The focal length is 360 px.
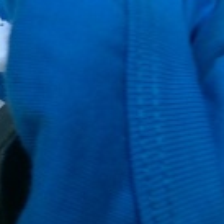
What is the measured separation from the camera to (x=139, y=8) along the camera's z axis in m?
0.076

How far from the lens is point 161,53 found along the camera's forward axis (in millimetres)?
72

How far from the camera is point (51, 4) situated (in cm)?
6.5

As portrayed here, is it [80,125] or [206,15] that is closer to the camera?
[80,125]

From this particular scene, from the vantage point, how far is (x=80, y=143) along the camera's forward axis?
0.062 metres

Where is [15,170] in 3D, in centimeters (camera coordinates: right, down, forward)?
(-1.9, 1.1, 7.1)

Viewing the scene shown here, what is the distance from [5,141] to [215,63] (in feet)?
0.148

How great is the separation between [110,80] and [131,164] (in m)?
0.016

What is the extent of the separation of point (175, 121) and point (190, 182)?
0.011 metres

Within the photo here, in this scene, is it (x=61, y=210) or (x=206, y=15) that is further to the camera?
(x=206, y=15)

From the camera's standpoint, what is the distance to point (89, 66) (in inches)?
2.55

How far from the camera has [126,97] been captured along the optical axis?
6.5 cm

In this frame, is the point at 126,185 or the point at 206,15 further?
the point at 206,15

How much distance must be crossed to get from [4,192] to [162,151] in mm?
30

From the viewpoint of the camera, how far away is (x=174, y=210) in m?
0.063

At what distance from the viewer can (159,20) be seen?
0.077m

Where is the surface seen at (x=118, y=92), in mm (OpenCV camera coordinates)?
(1, -4, 65)
